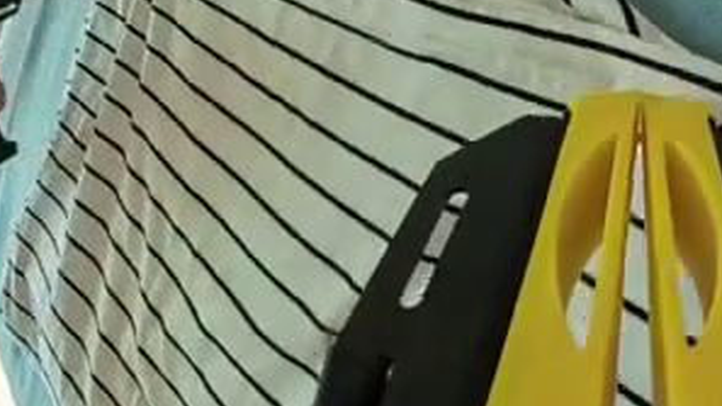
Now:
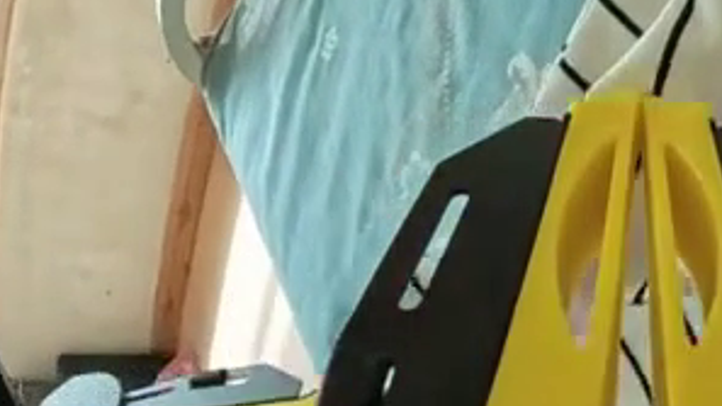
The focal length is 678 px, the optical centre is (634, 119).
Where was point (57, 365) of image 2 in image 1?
out of view
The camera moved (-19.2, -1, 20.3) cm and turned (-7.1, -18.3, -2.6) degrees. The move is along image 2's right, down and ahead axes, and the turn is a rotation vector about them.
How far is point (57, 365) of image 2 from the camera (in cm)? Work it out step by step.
Same point in image 1: out of view, so can't triangulate
Depth ≈ 256.8 cm
